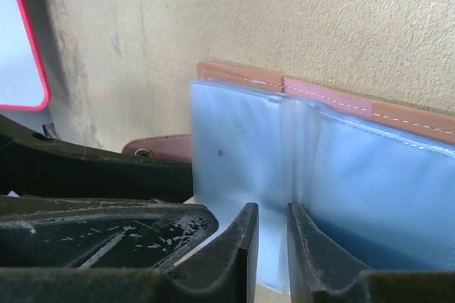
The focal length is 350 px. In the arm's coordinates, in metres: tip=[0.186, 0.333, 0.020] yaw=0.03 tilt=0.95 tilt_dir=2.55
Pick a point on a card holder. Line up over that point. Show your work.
Card holder: pixel (417, 202)
Spot straight below the gripper: (282, 204)
Gap right in the image ≈ 0.058 m
Gap up in the image ≈ 0.023 m
Image right, in the arm's axes = (cos(yaw), sin(yaw)) = (cos(0.03), sin(0.03)) = (1.000, 0.030)
Image up, in the arm's axes = (-sin(yaw), cos(yaw)) = (-0.030, 1.000)
Move = gap right × image right + gap up × image up = 0.058 × (1.000, 0.030) + 0.023 × (-0.030, 1.000) = (0.057, 0.025) m
New position = tip + move = (0.186, 0.333) + (0.057, 0.025) = (0.243, 0.358) m
Length of the move = √(0.057² + 0.025²) = 0.062 m
Lined up already (within 0.02 m)? 0.062 ≥ 0.02, so no
